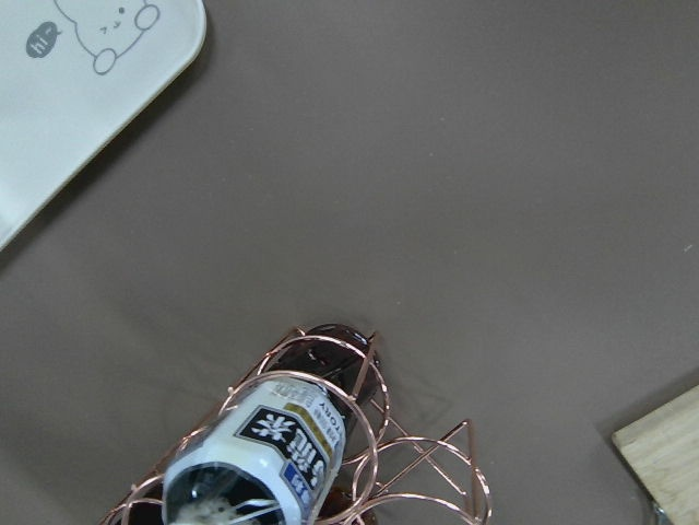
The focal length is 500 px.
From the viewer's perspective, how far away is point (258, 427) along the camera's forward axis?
218 millimetres

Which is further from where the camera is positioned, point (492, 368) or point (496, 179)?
point (492, 368)

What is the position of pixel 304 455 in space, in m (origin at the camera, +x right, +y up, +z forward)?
(-0.020, -0.084, 0.219)

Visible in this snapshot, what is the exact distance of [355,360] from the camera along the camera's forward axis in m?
0.319

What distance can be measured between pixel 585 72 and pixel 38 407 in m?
0.474

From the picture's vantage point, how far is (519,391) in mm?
366

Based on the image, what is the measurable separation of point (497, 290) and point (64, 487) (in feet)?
1.288

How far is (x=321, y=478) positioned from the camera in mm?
225

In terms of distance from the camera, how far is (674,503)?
36.2cm

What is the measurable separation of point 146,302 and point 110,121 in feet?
0.428

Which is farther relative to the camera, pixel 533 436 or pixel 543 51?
pixel 533 436

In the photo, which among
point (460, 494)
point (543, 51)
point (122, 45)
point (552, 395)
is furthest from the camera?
point (460, 494)

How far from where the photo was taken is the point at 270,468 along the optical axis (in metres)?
0.201

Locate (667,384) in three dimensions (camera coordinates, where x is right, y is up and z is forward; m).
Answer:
(0.223, -0.087, 0.354)

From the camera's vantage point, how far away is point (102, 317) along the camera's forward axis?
0.384m

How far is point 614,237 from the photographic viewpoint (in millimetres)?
333

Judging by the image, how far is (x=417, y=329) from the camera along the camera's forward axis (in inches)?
14.27

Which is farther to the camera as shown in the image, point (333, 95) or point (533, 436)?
point (533, 436)

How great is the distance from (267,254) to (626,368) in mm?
265

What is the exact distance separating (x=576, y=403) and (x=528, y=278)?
101 millimetres

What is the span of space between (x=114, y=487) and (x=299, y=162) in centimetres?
31.5

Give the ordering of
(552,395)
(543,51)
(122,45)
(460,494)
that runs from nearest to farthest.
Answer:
(543,51)
(122,45)
(552,395)
(460,494)

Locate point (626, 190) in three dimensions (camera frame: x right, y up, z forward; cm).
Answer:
(17.8, 4.5, 32.6)
